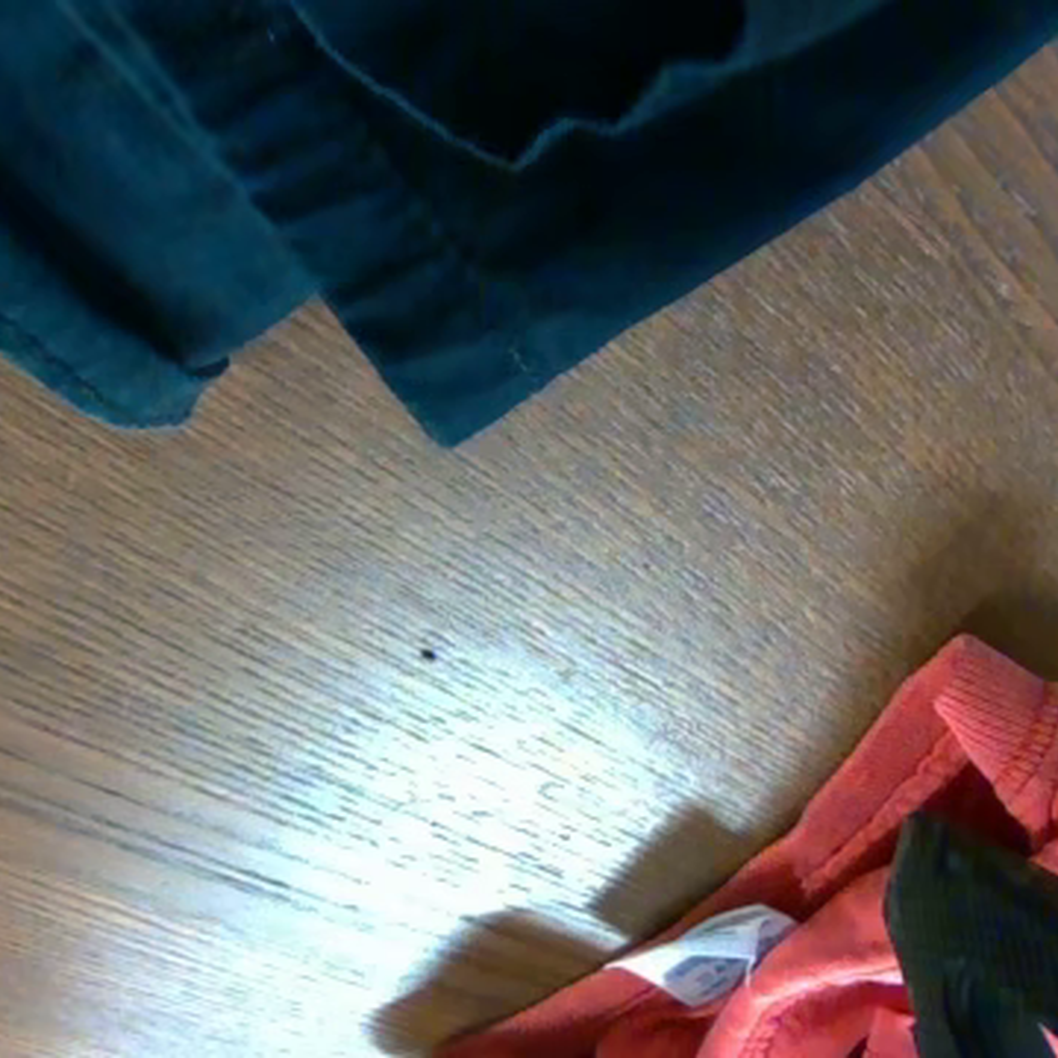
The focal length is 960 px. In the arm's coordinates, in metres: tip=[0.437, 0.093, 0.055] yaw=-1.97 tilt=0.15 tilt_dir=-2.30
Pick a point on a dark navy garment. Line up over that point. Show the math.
Dark navy garment: pixel (133, 171)
Spot straight below the gripper: (371, 550)
Error right in the image: about -0.024 m
Error up in the image: about 0.062 m
Image right, in the arm's axes = (cos(yaw), sin(yaw)) = (cos(-1.97), sin(-1.97)) = (-0.389, -0.921)
Image up, in the arm's axes = (-sin(yaw), cos(yaw)) = (0.921, -0.389)
Move = error right * image right + error up * image up = -0.024 * (-0.389, -0.921) + 0.062 * (0.921, -0.389) = (0.066, -0.002) m
New position = tip + move = (0.437, 0.093) + (0.066, -0.002) = (0.503, 0.091) m
Length of the move = sqrt(0.066^2 + (-0.002)^2) = 0.066 m
Already lined up (within 0.02 m)? 0.066 >= 0.02, so no
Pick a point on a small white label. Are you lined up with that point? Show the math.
Small white label: pixel (697, 968)
Spot straight below the gripper: (371, 550)
Error right in the image: about 0.067 m
Error up in the image: about -0.105 m
Image right, in the arm's axes = (cos(yaw), sin(yaw)) = (cos(-1.97), sin(-1.97)) = (-0.389, -0.921)
Image up, in the arm's axes = (-sin(yaw), cos(yaw)) = (0.921, -0.389)
Move = error right * image right + error up * image up = 0.067 * (-0.389, -0.921) + (-0.105) * (0.921, -0.389) = (-0.123, -0.021) m
New position = tip + move = (0.437, 0.093) + (-0.123, -0.021) = (0.314, 0.072) m
Length of the move = sqrt((-0.123)^2 + (-0.021)^2) = 0.125 m
Lined up (within 0.02 m)? 0.125 >= 0.02, so no
